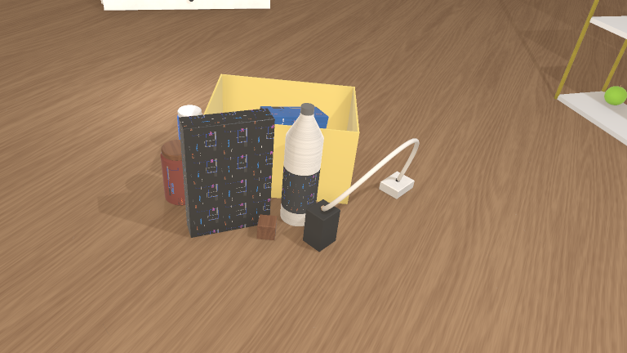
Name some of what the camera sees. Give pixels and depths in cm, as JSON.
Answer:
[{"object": "block", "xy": [266, 227], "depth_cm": 116.4}, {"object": "bottle", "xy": [301, 167], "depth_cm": 113.6}, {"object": "box", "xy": [227, 169], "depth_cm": 109.7}]

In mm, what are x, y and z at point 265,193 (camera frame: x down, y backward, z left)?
(40, -1177, 113)

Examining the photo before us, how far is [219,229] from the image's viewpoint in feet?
3.891

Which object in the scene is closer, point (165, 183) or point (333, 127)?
point (165, 183)

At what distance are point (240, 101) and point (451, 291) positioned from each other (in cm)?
78.2

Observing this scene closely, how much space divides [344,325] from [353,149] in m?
0.436

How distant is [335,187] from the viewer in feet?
4.267

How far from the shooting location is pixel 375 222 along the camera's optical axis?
4.195 ft

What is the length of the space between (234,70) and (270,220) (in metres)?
0.960

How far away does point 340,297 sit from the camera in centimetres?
106.3

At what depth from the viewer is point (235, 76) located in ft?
4.605

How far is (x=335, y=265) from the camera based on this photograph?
113.8cm

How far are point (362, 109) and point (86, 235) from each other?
1.021 metres

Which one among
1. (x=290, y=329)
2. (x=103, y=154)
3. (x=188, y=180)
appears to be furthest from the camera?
(x=103, y=154)

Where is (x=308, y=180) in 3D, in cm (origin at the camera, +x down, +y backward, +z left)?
(1.0, -116.2, 1.2)

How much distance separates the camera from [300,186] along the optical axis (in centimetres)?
116.8

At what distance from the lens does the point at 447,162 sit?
1.552m

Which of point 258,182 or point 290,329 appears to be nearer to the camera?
point 290,329
